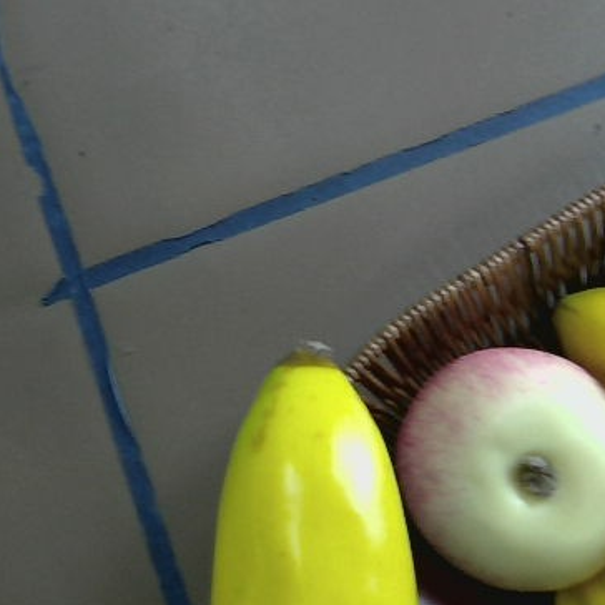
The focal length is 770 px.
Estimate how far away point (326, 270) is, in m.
0.34
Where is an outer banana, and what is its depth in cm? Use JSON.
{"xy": [313, 575], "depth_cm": 13.4}
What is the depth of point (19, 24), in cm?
37.6
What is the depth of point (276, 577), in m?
0.14
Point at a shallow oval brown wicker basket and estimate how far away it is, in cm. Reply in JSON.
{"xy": [497, 304], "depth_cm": 30.2}
